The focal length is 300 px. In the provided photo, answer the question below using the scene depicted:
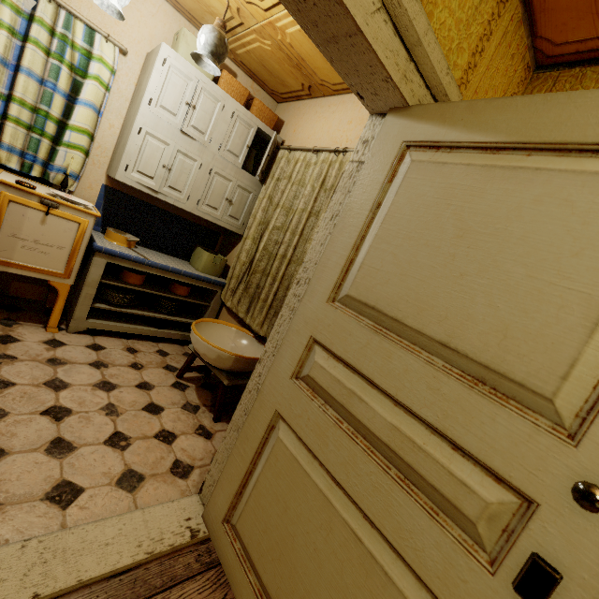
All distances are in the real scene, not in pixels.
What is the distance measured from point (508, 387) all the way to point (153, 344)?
3.01 meters

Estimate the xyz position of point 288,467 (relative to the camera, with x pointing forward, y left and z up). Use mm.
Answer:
(1196, 43, -671)

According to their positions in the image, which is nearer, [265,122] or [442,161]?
[442,161]

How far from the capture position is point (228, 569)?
1302 mm

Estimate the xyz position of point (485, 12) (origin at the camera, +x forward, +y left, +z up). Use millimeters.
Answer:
(1270, -788, 1216)

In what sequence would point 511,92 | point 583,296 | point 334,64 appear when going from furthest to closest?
point 511,92
point 334,64
point 583,296

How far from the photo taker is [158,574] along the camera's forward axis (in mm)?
1230

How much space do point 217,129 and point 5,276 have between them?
7.56 feet

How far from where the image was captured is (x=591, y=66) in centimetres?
151

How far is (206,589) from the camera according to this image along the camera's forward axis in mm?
1253

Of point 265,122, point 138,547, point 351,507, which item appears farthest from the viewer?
point 265,122

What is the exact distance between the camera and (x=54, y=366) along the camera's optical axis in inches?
83.0

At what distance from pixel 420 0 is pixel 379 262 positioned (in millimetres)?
922

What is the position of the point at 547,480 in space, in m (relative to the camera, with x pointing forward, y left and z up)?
(0.68, -0.57, -0.41)

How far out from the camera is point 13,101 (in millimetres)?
2240

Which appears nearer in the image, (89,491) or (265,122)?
(89,491)

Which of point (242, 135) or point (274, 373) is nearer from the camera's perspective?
point (274, 373)

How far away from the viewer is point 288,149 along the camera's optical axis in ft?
9.75

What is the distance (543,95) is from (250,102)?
3.21 m

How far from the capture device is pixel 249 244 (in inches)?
124

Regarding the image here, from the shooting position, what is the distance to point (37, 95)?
91.6 inches

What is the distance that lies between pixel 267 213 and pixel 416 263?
7.61 ft

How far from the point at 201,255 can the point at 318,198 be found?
1450 mm
